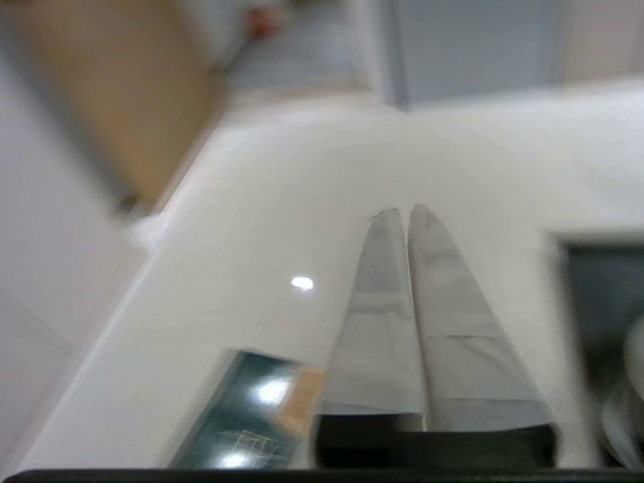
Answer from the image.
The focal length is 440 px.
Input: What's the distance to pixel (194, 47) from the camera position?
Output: It's 228.1 centimetres away.
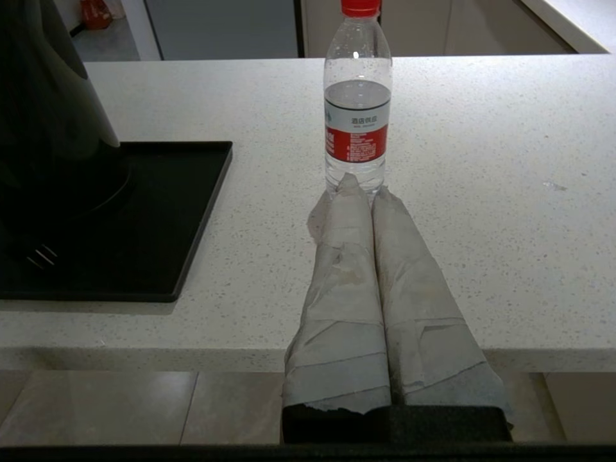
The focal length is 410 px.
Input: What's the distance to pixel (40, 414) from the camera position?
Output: It's 112.0 centimetres away.
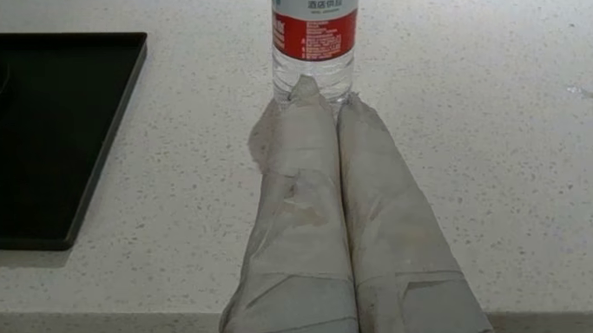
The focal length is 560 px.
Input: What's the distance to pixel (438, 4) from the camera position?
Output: It's 56.3 centimetres away.
